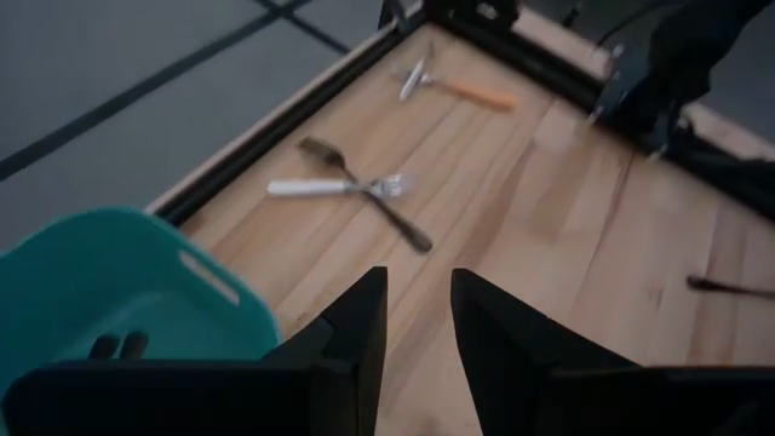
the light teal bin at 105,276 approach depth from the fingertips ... 179 mm.
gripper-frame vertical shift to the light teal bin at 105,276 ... Down: 92 mm.
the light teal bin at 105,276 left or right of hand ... Left.
